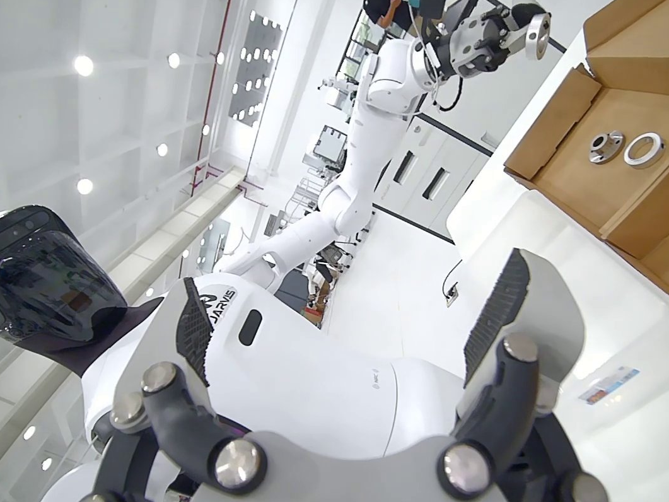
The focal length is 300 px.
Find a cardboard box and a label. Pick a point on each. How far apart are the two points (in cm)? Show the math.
Cardboard box: at (657, 26), depth ≈ 40.1 cm
Label: at (607, 385), depth ≈ 33.8 cm
Gap in the image plane ≈ 53.1 cm
Depth gap = 40.1 - 33.8 = 6.3 cm
Distance = √(gap in the image plane² + depth gap²) = √(53.1² + 6.3²) = 53.5 cm
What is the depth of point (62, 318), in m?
0.422
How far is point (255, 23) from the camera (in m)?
5.913
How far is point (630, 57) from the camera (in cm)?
39.7
